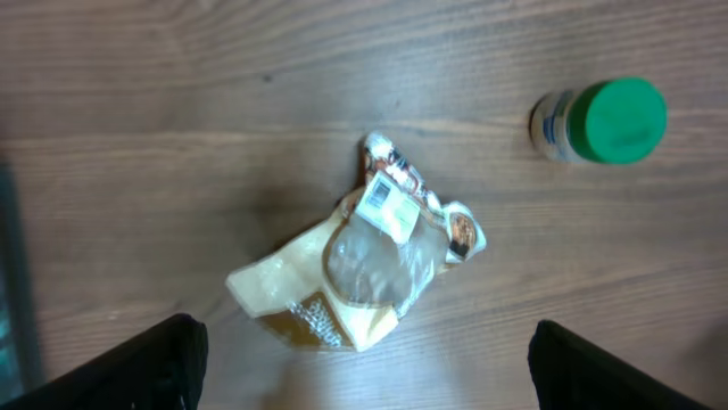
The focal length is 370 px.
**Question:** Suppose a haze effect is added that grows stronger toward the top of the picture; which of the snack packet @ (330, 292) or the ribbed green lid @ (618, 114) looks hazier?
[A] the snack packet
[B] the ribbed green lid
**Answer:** [B] the ribbed green lid

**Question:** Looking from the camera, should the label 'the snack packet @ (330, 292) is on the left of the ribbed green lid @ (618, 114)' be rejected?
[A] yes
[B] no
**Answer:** [B] no

